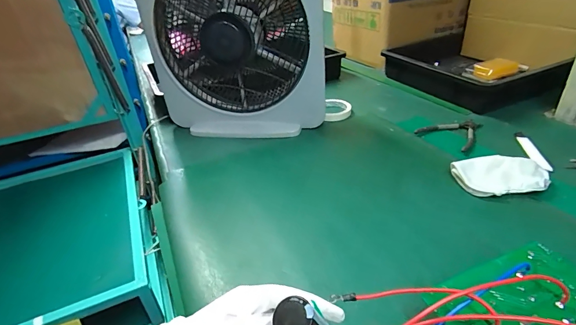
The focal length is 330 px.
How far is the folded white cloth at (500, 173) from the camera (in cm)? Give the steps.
Edges: (455, 180), (546, 169)
True size parallel to the image plane ≈ 14.9 cm
Apparent size = √((546 - 455)² + (180 - 169)²) = 92 px
Depth = focal length · true size / apparent size = 330 · 14.9 / 92 = 53.4 cm
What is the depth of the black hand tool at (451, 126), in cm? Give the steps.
Edges: (414, 130), (469, 151)
True size parallel to the image plane ≈ 12.0 cm
Apparent size = √((469 - 414)² + (151 - 130)²) = 59 px
Depth = focal length · true size / apparent size = 330 · 12.0 / 59 = 67.1 cm
